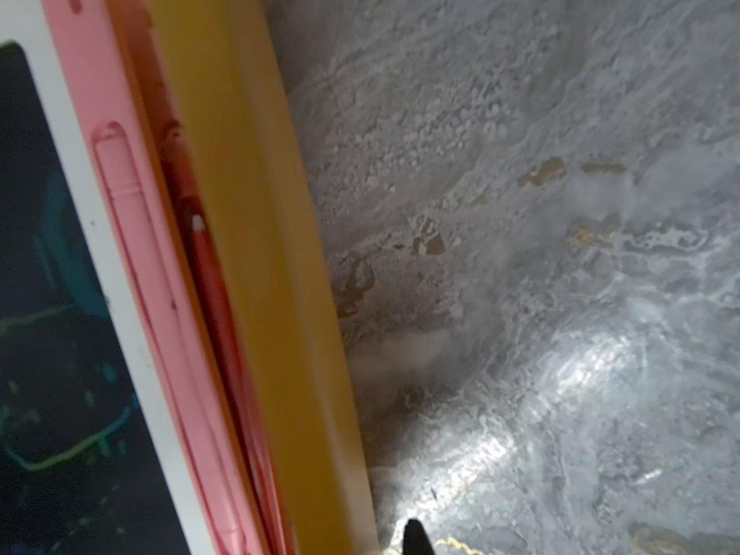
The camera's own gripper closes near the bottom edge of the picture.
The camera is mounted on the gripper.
How far sideways must you move the gripper to be aligned with the tablet at pixel (58, 525)? I need it in cm.
left by 10.2 centimeters
The tablet at pixel (58, 525) — how far ahead of the fingertips along the approach axis? I need it in cm.
around 1.6 centimeters
